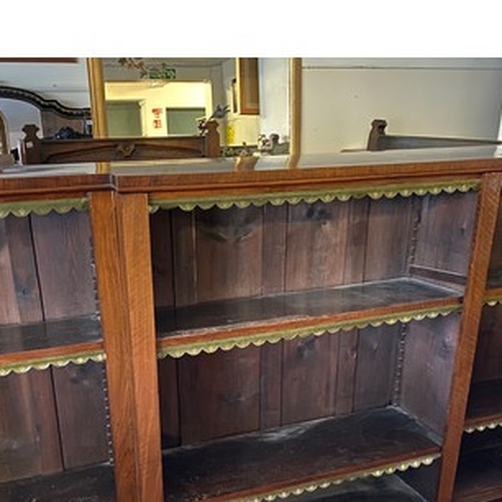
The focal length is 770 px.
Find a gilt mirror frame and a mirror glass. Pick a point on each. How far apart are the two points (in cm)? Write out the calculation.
Gilt mirror frame: pixel (102, 110), depth ≈ 360.1 cm
Mirror glass: pixel (197, 99), depth ≈ 355.9 cm
Offset in the image plane ≈ 44.5 cm
Depth offset = 360.1 - 355.9 = 4.2 cm
Distance = √(offset in the image plane² + depth offset²) = √(44.5² + 4.2²) = 44.7 cm
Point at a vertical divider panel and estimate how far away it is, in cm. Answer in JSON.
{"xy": [133, 383], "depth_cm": 178.5}
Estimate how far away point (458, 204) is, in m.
1.998
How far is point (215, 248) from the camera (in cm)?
198.9
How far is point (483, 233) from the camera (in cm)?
195.1
